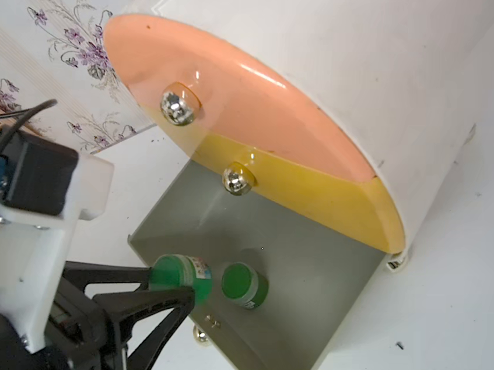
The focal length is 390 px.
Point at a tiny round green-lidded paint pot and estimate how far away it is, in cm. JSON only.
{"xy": [245, 286], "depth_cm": 34.3}
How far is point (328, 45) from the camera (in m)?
0.17
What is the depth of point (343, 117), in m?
0.17
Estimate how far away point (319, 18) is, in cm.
16.9
